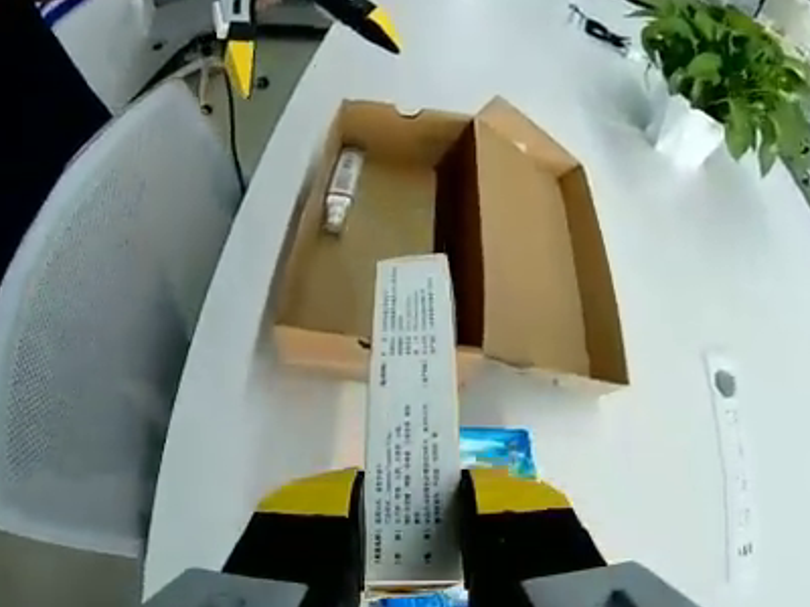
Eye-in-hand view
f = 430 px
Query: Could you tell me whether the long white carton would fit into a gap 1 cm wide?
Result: No.
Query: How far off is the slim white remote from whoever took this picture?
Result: 35.7 cm.
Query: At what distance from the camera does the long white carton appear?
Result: 13.0 cm.
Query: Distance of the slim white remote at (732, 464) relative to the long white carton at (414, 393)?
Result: 46.6 cm.
